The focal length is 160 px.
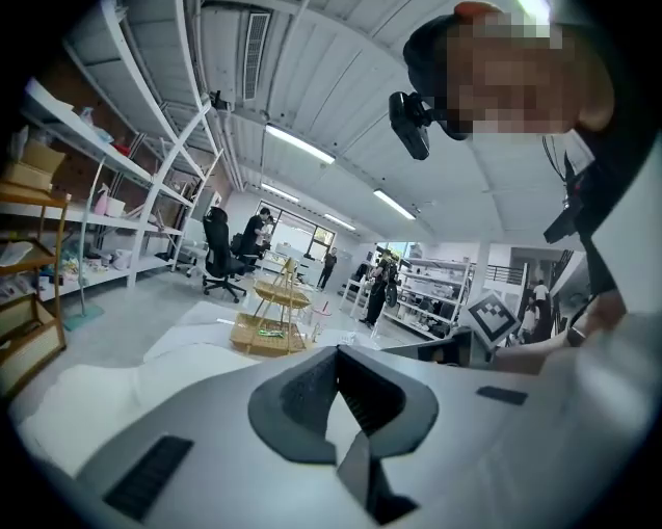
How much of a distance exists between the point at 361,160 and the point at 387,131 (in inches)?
31.42

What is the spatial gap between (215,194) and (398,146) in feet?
11.05

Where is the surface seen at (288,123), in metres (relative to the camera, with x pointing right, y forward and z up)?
(-0.725, 2.079, 2.388)

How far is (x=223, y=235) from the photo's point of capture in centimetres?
147.9

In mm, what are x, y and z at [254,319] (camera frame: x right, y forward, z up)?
(-316, 590, -226)

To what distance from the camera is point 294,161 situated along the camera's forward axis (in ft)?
10.16

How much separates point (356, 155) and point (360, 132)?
1.616 feet

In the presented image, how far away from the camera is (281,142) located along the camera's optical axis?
8.458 ft

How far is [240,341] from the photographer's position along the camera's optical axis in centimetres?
42.4

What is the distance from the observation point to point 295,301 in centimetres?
50.3

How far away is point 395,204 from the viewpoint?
2.81 meters

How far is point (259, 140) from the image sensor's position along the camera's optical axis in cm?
262.6

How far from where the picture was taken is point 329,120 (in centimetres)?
188.3

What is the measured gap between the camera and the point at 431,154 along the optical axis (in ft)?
5.91

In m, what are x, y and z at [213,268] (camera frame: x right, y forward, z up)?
(-1.358, 1.577, -0.046)
